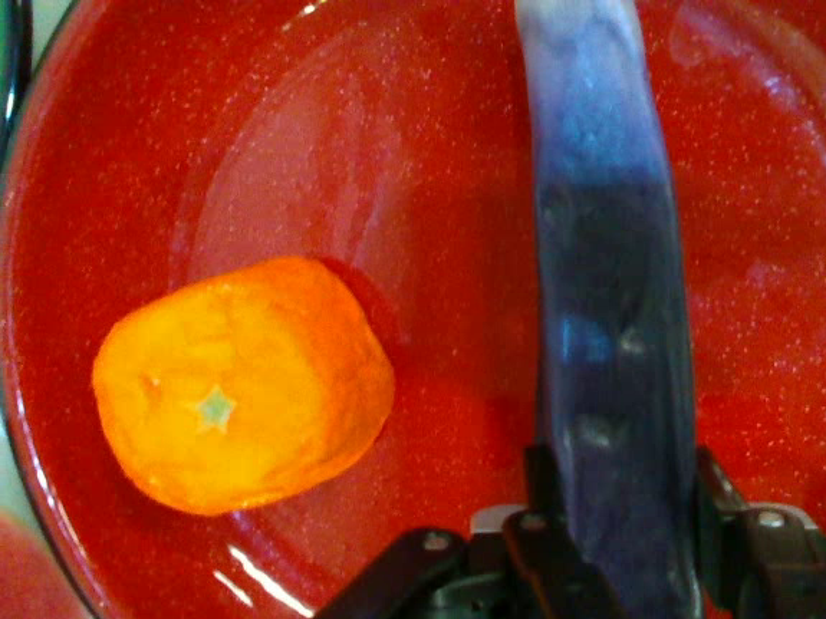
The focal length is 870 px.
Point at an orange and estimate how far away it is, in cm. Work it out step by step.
Pixel: (244, 387)
Endpoints: (112, 450), (371, 330)
Apparent span = √((371 - 112)² + (450 - 330)²) = 285 px
True span ≈ 6.6 cm
Depth = focal length · true span / apparent span = 870 · 6.6 / 285 = 20.1 cm
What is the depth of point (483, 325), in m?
0.23
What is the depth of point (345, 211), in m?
0.23
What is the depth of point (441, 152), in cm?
22.2
